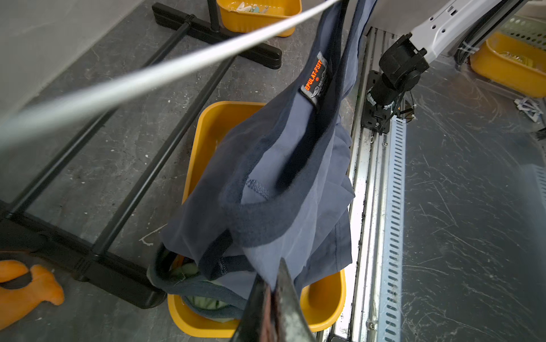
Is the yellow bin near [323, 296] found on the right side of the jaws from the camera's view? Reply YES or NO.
YES
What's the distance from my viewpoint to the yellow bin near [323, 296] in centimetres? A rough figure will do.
Roughly 30 cm
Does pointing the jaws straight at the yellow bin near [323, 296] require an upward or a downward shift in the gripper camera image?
Down
